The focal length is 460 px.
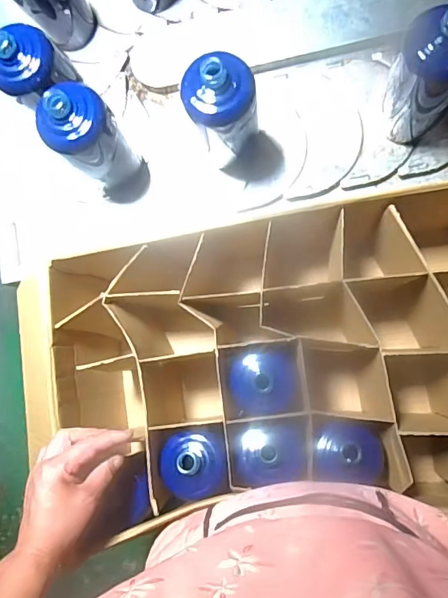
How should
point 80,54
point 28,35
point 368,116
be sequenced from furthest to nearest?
point 80,54 → point 368,116 → point 28,35

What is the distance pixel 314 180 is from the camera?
627mm

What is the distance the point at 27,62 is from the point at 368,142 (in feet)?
1.424

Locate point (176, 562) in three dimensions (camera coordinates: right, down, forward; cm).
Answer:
(-2.7, 14.8, 25.8)

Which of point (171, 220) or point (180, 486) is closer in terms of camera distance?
point (180, 486)

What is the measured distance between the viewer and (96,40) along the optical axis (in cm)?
68.6

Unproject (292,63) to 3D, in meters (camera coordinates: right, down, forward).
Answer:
(0.094, -0.326, 0.638)

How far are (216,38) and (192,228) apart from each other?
27.1cm

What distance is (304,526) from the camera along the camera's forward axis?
0.284 metres

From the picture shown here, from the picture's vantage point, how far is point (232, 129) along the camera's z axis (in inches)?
21.72

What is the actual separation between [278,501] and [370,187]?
420 millimetres

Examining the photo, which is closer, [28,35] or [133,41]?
[28,35]

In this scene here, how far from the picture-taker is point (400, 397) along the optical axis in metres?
0.671

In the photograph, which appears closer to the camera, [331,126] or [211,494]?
[211,494]

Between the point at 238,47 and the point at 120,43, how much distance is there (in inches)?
7.02

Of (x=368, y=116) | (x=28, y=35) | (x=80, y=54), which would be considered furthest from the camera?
(x=80, y=54)

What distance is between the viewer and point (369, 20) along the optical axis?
2.044 feet

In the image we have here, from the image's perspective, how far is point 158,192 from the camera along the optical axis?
659 millimetres

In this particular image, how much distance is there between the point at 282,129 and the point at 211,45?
159mm

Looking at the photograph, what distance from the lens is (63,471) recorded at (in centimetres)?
44.0

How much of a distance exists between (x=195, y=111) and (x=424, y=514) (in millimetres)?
476

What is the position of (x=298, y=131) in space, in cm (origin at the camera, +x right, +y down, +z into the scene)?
(10.3, -23.0, 63.4)

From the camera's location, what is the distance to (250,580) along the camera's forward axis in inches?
9.38
